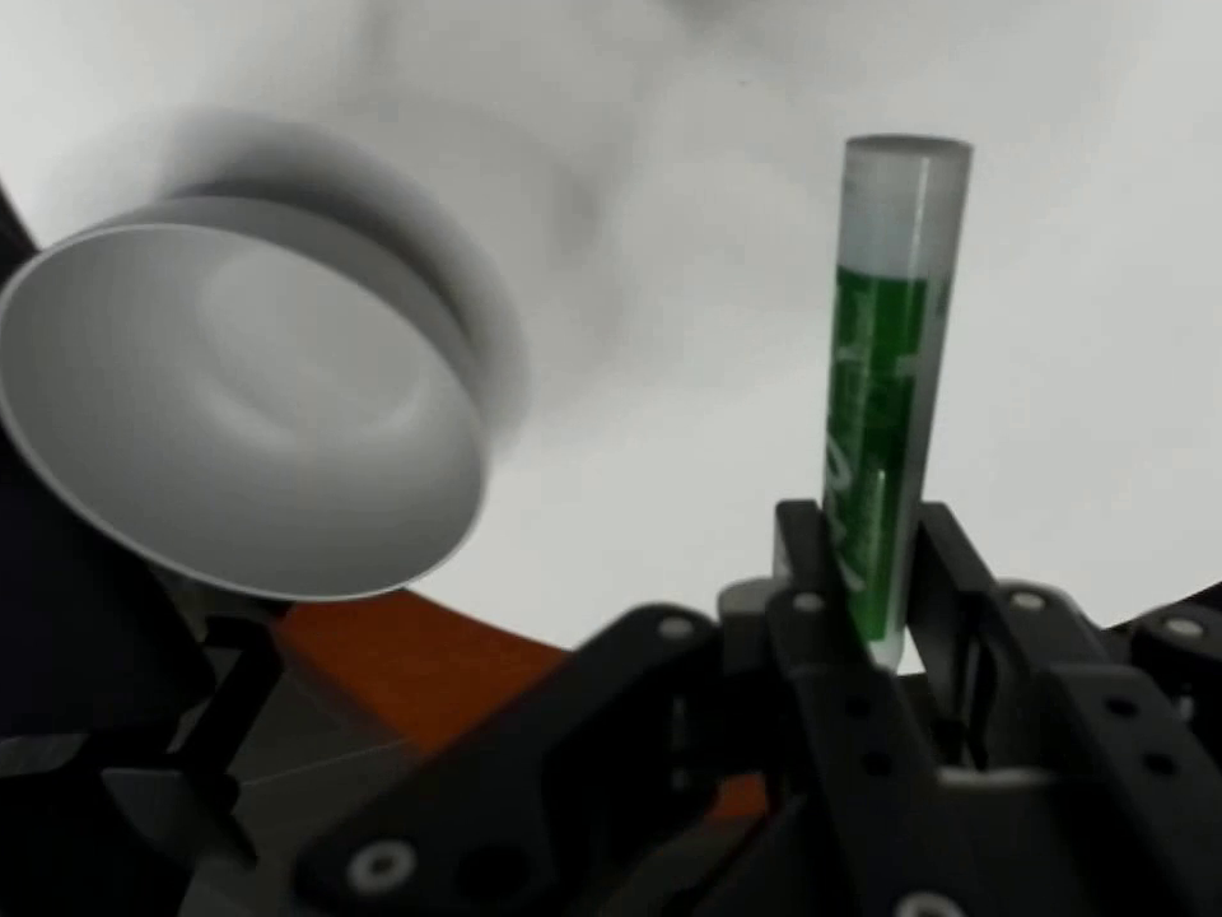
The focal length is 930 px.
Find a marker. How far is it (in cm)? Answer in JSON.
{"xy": [892, 330], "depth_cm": 12.7}
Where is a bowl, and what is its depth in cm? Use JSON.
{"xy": [237, 409], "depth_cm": 40.7}
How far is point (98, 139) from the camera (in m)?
0.332
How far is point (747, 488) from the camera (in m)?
0.433
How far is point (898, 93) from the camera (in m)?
0.311
